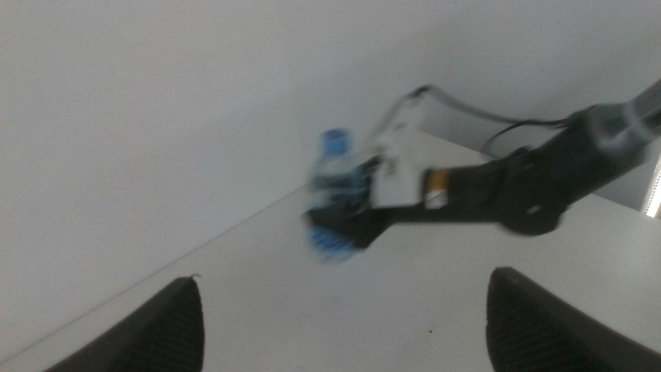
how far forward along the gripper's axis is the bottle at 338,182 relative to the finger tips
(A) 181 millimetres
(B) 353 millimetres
(B)
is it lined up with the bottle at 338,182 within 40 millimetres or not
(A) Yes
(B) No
(B)
